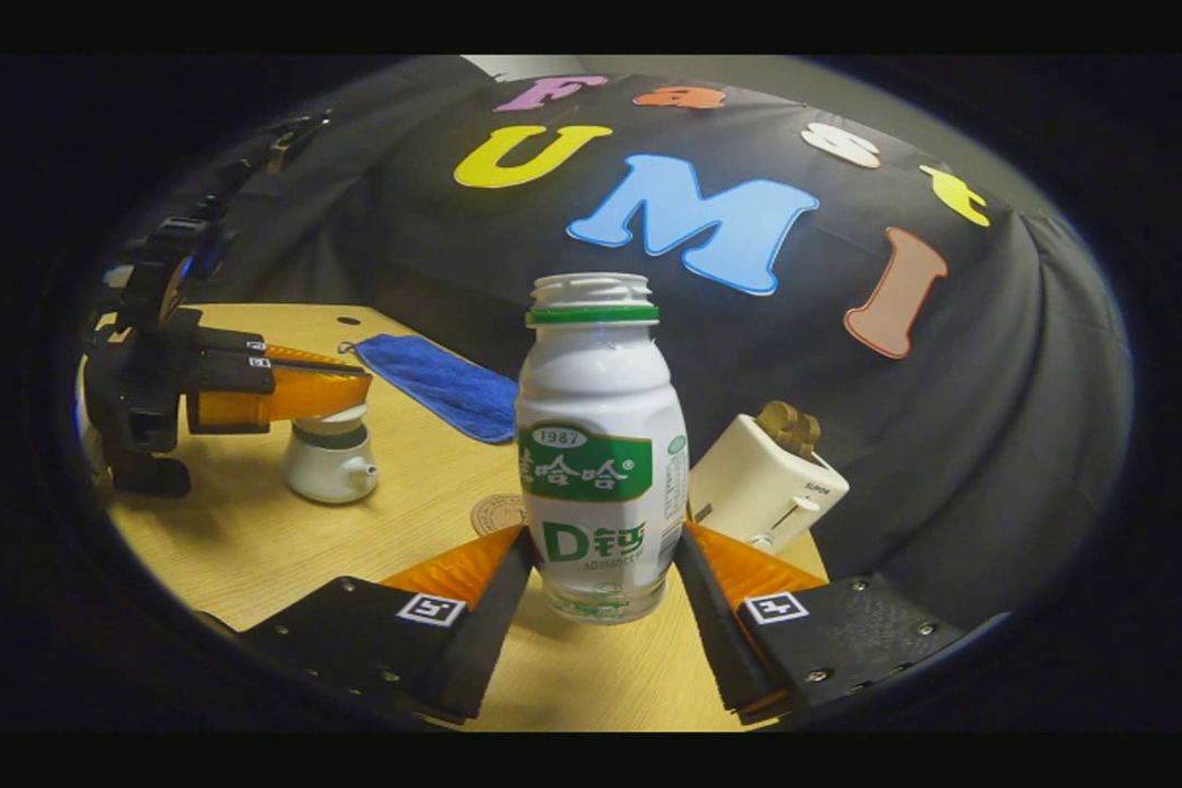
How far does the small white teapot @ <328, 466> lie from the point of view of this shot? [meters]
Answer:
I'd say 0.181 m.
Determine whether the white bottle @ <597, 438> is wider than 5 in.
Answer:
no
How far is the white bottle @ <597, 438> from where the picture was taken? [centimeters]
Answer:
It's roughly 9.5 cm from the lens.
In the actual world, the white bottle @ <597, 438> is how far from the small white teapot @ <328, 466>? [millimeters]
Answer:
I'd say 206 mm.
